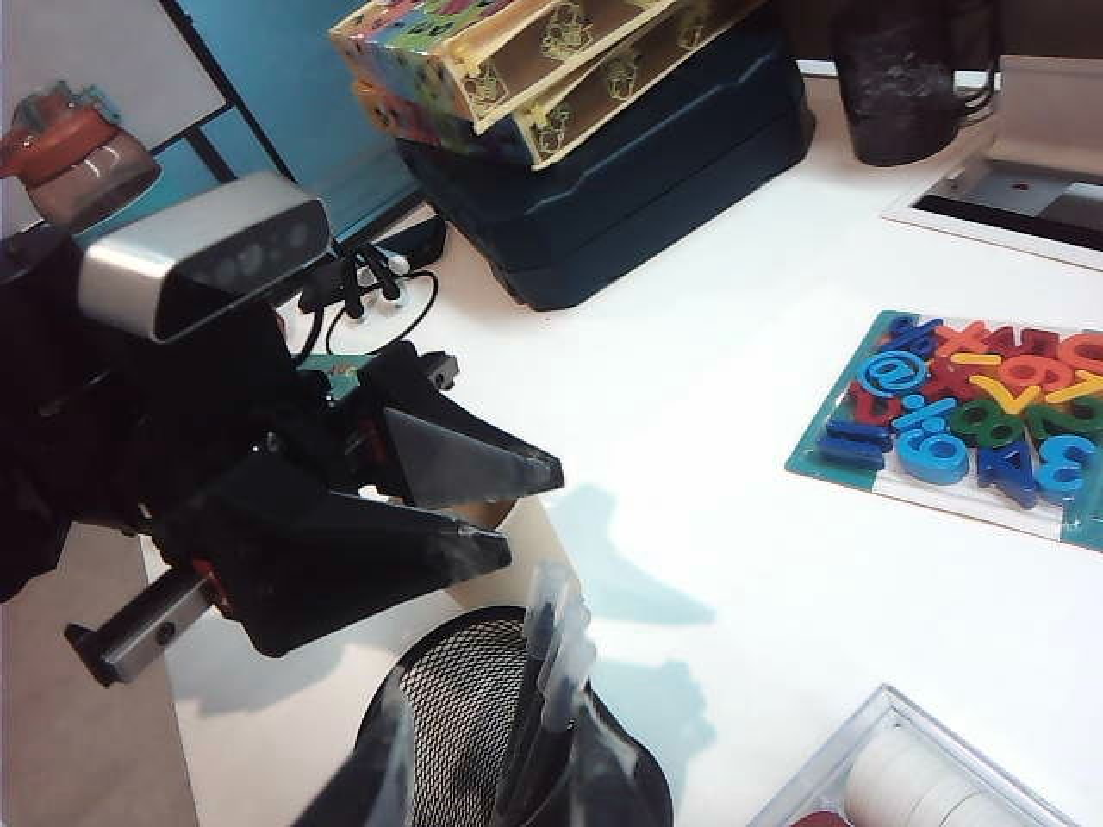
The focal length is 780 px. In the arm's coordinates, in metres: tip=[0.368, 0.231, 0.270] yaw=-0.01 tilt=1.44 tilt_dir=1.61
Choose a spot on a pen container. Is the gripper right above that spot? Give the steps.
Pen container: at (452, 734)
Where the gripper would land: below the picture
Offset right in the picture ≈ -0.110 m
Offset up in the picture ≈ 0.108 m
Picture right, in the arm's axes = (cos(yaw), sin(yaw)) = (cos(-0.01), sin(-0.01)) = (1.000, -0.010)
Picture up, in the arm's axes = (-sin(yaw), cos(yaw)) = (0.010, 1.000)
Move = offset right * picture right + offset up * picture up = -0.110 * (1.000, -0.010) + 0.108 * (0.010, 1.000) = (-0.109, 0.109) m
Target = tip + move = (0.368, 0.231) + (-0.109, 0.109) = (0.259, 0.340) m
Distance to move = sqrt((-0.109)^2 + 0.109^2) = 0.154 m
Lined up (within 0.02 m)? 0.154 >= 0.02, so no
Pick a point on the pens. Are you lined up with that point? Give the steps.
Pens: at (554, 646)
Where the gripper would land: below the picture
Offset right in the picture ≈ -0.043 m
Offset up in the picture ≈ 0.094 m
Picture right, in the arm's axes = (cos(yaw), sin(yaw)) = (cos(-0.01), sin(-0.01)) = (1.000, -0.010)
Picture up, in the arm's axes = (-sin(yaw), cos(yaw)) = (0.010, 1.000)
Move = offset right * picture right + offset up * picture up = -0.043 * (1.000, -0.010) + 0.094 * (0.010, 1.000) = (-0.042, 0.094) m
Target = tip + move = (0.368, 0.231) + (-0.042, 0.094) = (0.326, 0.325) m
Distance to move = sqrt((-0.042)^2 + 0.094^2) = 0.103 m
Lined up (within 0.02 m)? 0.103 >= 0.02, so no
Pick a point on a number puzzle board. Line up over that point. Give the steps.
Number puzzle board: at (967, 416)
Where the gripper would land: below the picture
Offset right in the picture ≈ 0.129 m
Offset up in the picture ≈ 0.245 m
Picture right, in the arm's axes = (cos(yaw), sin(yaw)) = (cos(-0.01), sin(-0.01)) = (1.000, -0.010)
Picture up, in the arm's axes = (-sin(yaw), cos(yaw)) = (0.010, 1.000)
Move = offset right * picture right + offset up * picture up = 0.129 * (1.000, -0.010) + 0.245 * (0.010, 1.000) = (0.131, 0.244) m
Target = tip + move = (0.368, 0.231) + (0.131, 0.244) = (0.499, 0.475) m
Distance to move = sqrt(0.131^2 + 0.244^2) = 0.277 m
Already lined up (within 0.02 m)? 0.277 >= 0.02, so no
